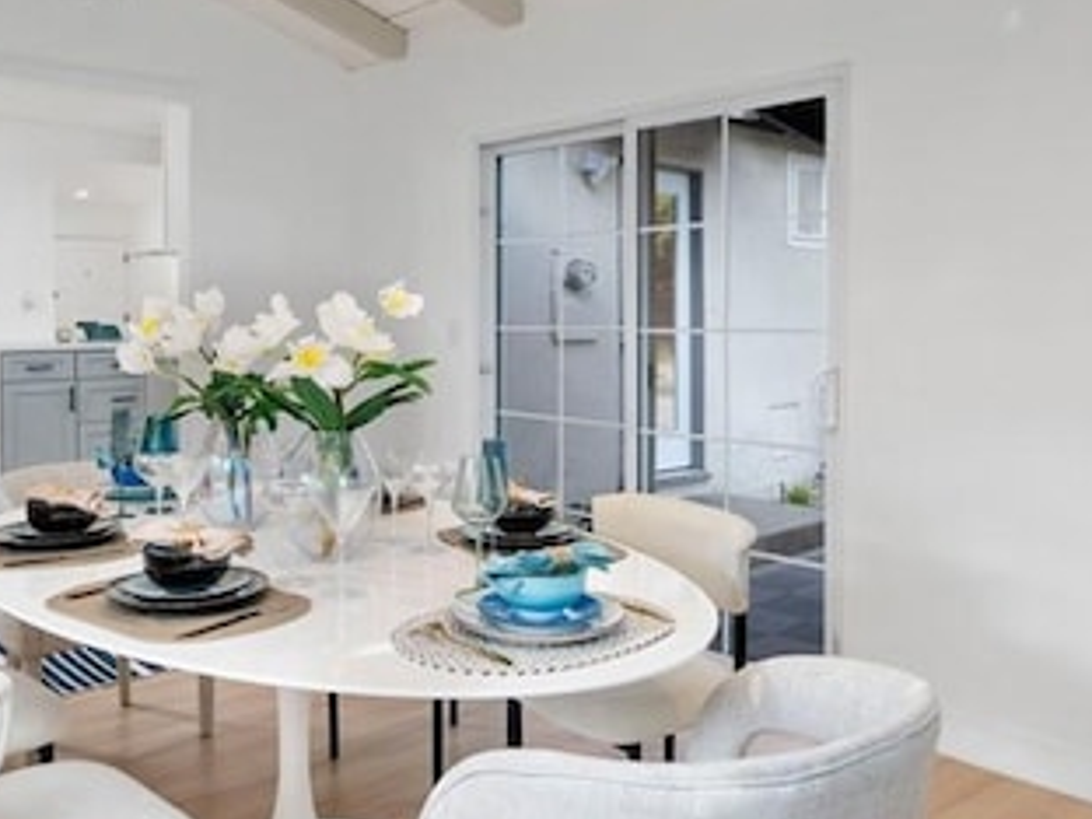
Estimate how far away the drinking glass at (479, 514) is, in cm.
209.2
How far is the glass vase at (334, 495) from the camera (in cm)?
200.2
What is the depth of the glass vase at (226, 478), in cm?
212.7
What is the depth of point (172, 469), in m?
2.30
